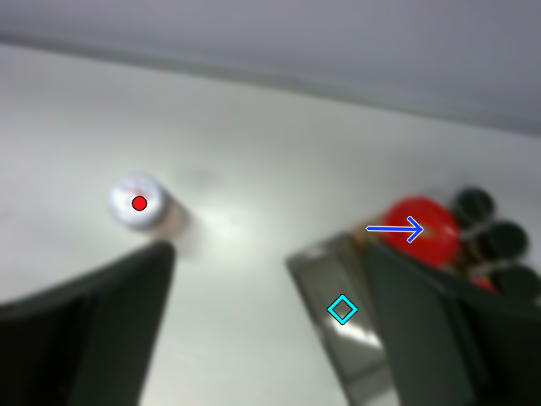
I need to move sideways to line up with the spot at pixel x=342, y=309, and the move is 9.1 cm to the right.
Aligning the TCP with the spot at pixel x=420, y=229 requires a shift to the right.
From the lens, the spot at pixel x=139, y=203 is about 36.4 cm away.
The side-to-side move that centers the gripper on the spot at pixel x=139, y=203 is 14.1 cm to the left.
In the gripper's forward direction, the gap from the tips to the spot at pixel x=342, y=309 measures 8.5 cm.
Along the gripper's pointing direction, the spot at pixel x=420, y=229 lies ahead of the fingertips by 9.2 cm.
